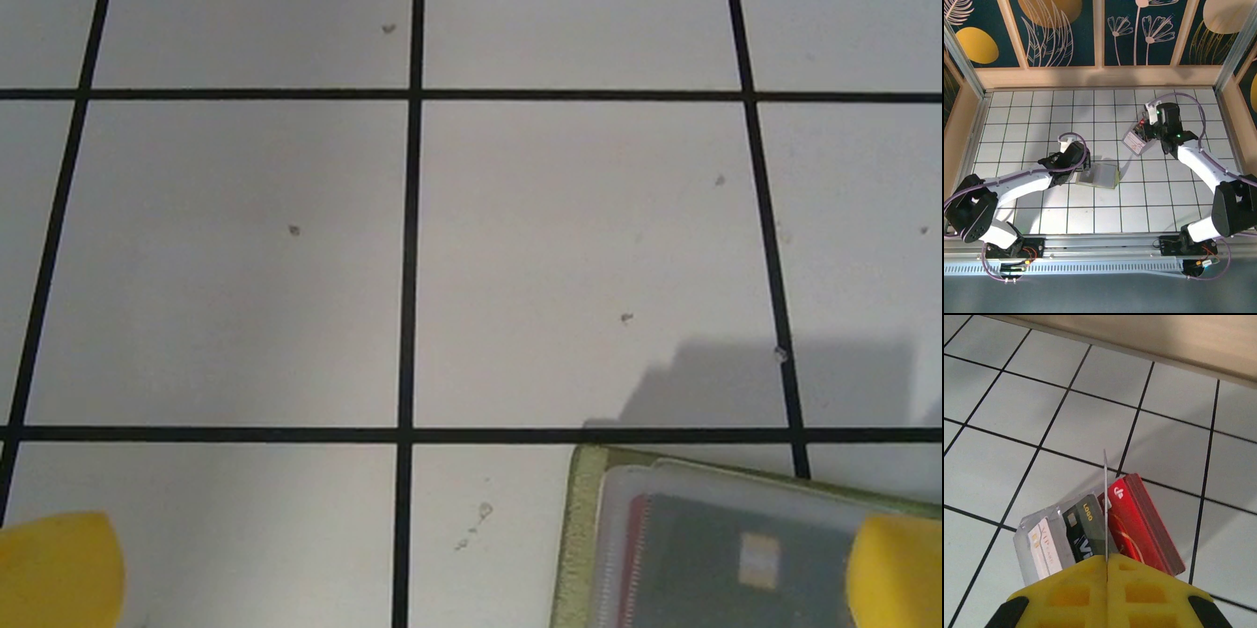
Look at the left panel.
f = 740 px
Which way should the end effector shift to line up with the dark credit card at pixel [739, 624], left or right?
right
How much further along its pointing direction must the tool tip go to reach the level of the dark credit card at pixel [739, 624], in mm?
49
